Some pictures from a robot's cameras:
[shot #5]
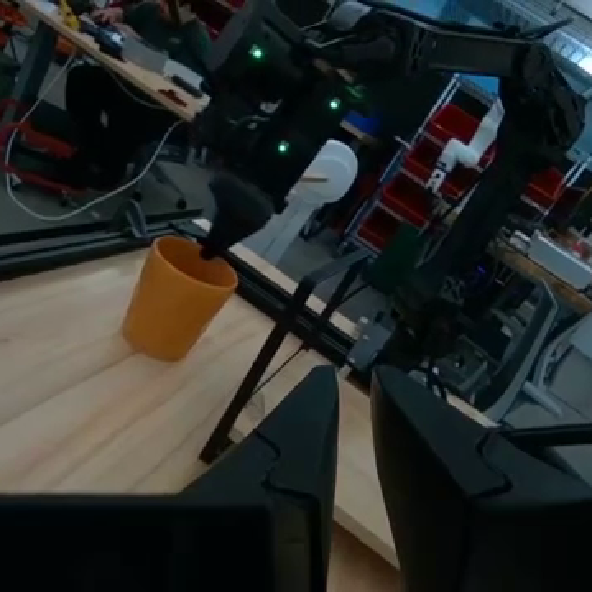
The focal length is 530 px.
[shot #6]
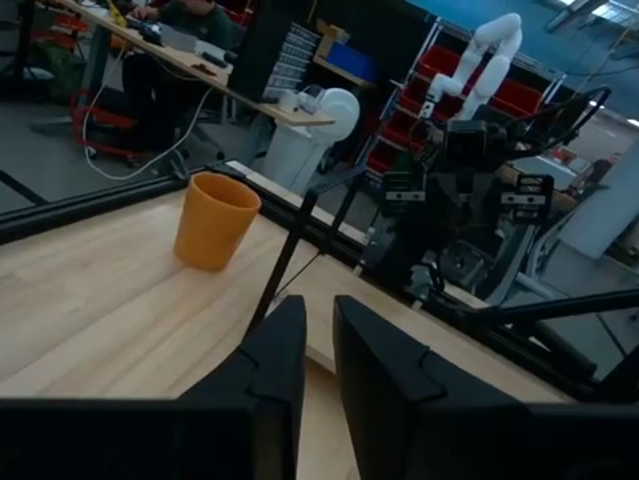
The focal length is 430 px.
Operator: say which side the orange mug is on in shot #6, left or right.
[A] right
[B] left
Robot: [B]
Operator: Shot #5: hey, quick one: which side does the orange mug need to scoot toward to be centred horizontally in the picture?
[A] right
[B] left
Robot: [A]
